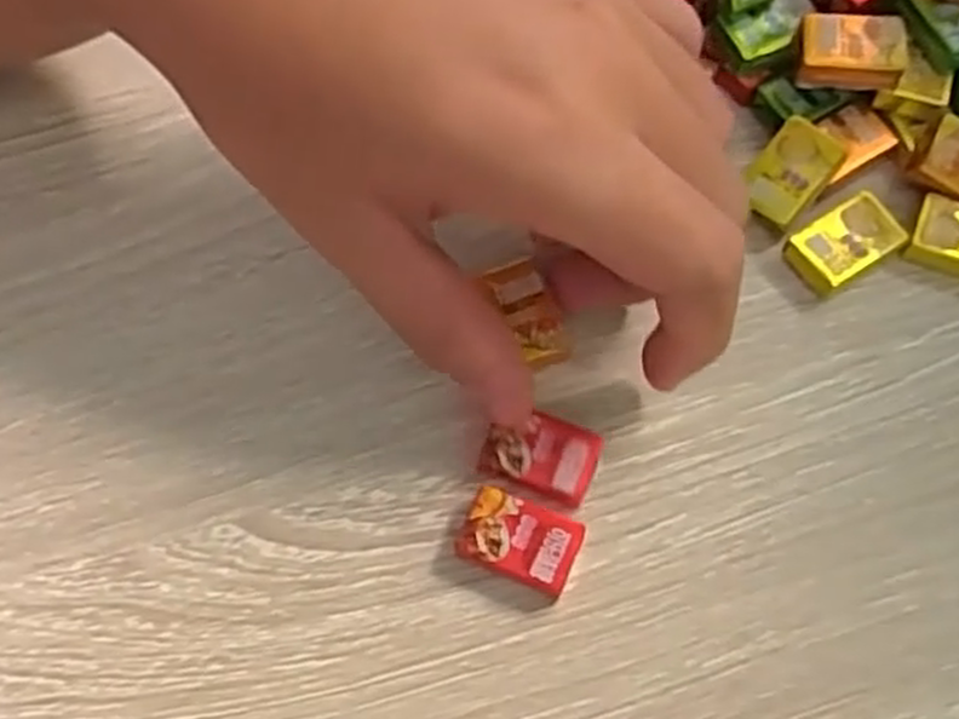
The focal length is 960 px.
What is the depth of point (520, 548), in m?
0.211
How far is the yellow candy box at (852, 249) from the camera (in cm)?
24.1
